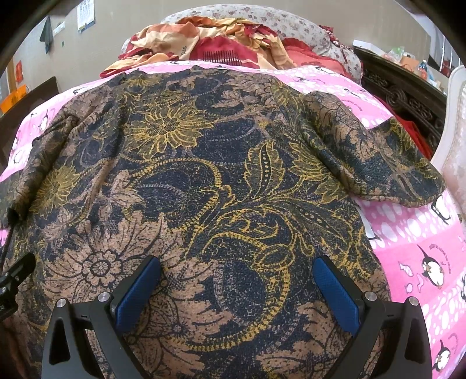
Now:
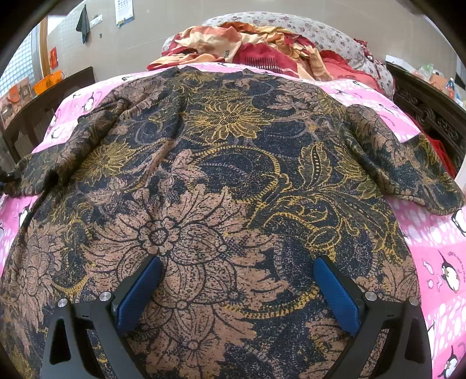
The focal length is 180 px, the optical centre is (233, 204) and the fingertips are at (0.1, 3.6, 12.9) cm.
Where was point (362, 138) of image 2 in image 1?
[323, 129]
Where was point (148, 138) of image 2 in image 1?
[91, 159]
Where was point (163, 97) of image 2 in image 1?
[108, 109]
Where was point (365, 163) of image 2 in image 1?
[325, 159]
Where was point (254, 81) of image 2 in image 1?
[201, 78]
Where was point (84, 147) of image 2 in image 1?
[36, 177]
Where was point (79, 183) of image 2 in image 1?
[36, 215]
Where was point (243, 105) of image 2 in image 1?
[186, 108]
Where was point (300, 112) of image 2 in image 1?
[249, 108]
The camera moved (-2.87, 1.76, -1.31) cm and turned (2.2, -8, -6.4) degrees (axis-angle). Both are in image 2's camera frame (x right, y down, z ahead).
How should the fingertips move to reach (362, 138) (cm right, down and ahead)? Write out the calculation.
Match in image 1: (323, 129)
Lens distortion: too large to triangulate
Estimated depth: about 16.5 cm
Right of the camera: about 15.5 cm
Down from the camera: about -8.0 cm
Offset = (right, down, depth) - fingertips = (15.5, -8.0, 16.5) - (0.1, 3.6, 12.9) = (15.4, -11.6, 3.6) cm
Between the fingers? no
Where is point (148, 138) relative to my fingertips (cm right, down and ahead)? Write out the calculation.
Match in image 1: (91, 159)
Lens distortion: too large to triangulate
Estimated depth: about 18.2 cm
Right of the camera: about -9.9 cm
Down from the camera: about -7.7 cm
Offset = (right, down, depth) - fingertips = (-9.9, -7.7, 18.2) - (0.1, 3.6, 12.9) = (-10.0, -11.3, 5.3) cm
Between the fingers? no
